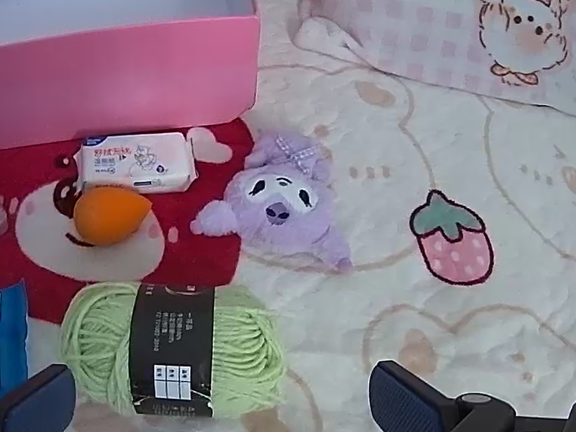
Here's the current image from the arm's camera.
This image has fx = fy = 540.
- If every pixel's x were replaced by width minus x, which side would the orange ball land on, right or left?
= right
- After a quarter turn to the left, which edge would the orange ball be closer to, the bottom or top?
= bottom
